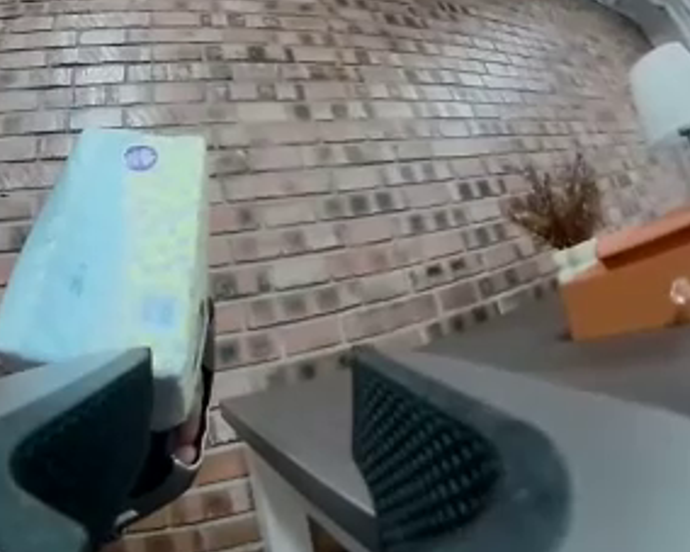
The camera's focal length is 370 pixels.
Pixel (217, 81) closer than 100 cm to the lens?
yes
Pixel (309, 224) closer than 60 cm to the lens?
no
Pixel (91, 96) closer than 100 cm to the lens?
yes
